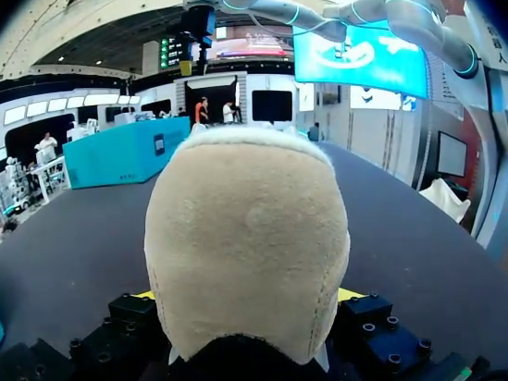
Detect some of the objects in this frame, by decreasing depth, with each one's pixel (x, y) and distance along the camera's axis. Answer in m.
1. large display screen: [267, 105], 5.441 m
2. teal box: [133, 153], 0.360 m

